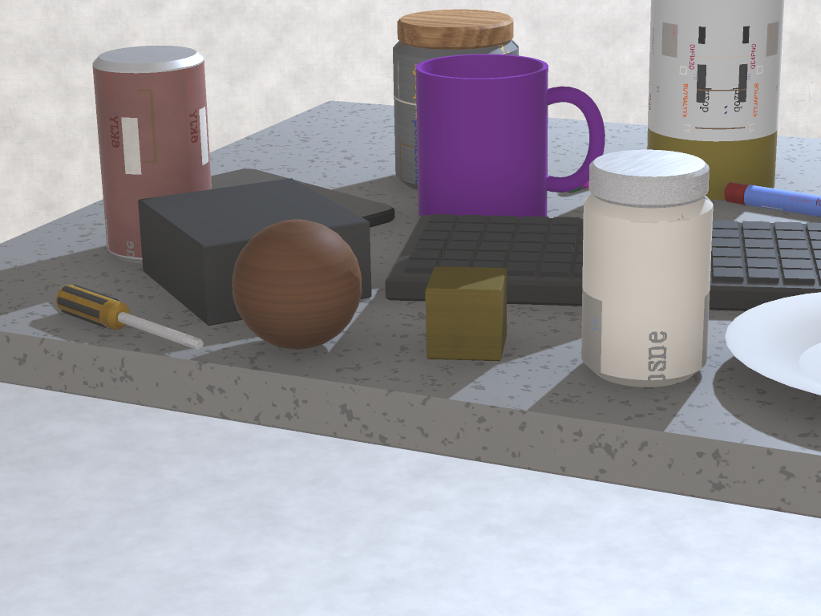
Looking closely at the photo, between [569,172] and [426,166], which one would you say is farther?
[569,172]

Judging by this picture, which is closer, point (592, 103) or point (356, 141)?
point (592, 103)

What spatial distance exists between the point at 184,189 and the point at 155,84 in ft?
0.217

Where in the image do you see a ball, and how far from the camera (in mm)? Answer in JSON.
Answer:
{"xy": [297, 284], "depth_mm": 841}

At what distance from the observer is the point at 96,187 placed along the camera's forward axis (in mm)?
3593

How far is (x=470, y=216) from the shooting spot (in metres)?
1.048

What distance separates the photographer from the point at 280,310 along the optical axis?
0.844 m

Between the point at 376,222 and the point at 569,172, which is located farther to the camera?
the point at 569,172

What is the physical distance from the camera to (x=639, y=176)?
0.787m

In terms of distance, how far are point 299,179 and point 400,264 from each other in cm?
26.3

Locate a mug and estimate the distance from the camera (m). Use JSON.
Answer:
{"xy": [491, 135], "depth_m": 1.049}

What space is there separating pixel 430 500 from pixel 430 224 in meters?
1.451

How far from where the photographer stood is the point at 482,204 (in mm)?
1064

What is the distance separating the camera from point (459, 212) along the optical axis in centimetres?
106.9

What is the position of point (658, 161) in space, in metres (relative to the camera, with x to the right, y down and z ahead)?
(0.119, -0.070, 0.812)

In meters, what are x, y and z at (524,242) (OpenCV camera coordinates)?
(0.067, -0.038, 0.997)

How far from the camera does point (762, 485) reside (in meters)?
0.754

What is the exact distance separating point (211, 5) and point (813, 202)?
254.9 centimetres

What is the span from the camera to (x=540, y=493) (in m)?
2.462
